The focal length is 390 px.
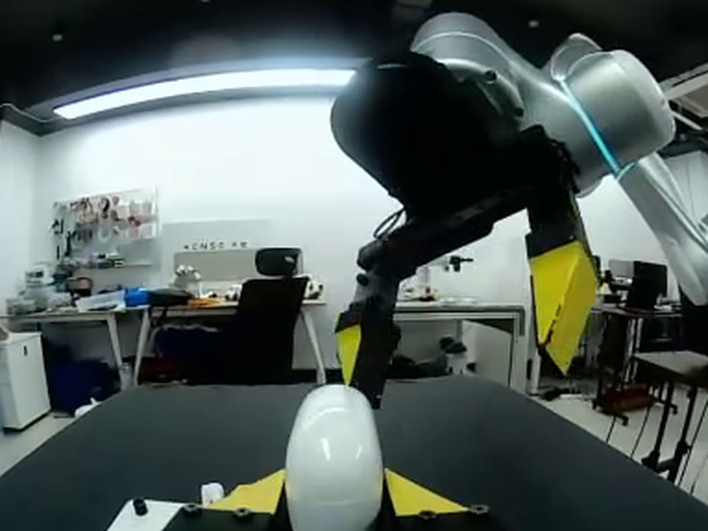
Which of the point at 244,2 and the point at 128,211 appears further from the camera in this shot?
the point at 128,211

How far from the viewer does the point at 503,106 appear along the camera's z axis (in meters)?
0.244

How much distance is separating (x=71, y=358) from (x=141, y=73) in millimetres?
2432

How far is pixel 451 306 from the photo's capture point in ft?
7.671

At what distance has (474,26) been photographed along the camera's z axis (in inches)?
11.79

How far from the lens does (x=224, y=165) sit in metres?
3.069

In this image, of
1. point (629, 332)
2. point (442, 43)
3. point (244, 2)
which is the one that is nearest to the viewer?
point (442, 43)

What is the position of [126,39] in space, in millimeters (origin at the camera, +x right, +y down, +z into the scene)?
(-1823, -1976, 2451)

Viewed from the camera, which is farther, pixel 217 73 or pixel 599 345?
pixel 599 345

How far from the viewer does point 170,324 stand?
8.052 ft

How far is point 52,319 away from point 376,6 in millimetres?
3502

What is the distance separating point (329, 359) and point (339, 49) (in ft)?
8.181

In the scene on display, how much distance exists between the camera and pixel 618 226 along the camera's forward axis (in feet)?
11.022

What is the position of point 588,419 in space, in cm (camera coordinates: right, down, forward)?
(162.9, 98.0, 217.2)

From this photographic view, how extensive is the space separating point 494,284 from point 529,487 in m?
3.033

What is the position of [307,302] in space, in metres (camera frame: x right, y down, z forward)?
(-0.316, 0.251, 2.659)

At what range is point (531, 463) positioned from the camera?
0.345 meters

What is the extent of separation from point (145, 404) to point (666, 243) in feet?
2.917

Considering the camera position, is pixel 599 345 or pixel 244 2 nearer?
pixel 244 2

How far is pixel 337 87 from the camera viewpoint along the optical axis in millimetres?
3160

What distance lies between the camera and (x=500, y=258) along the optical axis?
3164 mm

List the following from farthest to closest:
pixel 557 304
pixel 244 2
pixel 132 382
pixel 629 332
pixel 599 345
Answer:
1. pixel 599 345
2. pixel 629 332
3. pixel 244 2
4. pixel 132 382
5. pixel 557 304

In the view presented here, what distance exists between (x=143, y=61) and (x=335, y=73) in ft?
5.177
